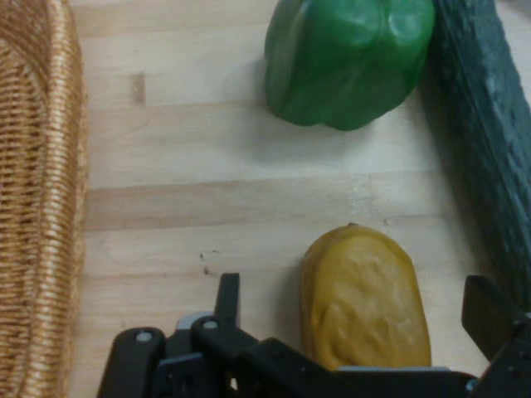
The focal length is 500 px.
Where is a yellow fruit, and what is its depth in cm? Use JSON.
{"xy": [362, 311], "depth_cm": 20.1}
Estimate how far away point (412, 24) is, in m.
0.20
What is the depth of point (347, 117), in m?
0.25
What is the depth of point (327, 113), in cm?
24.7
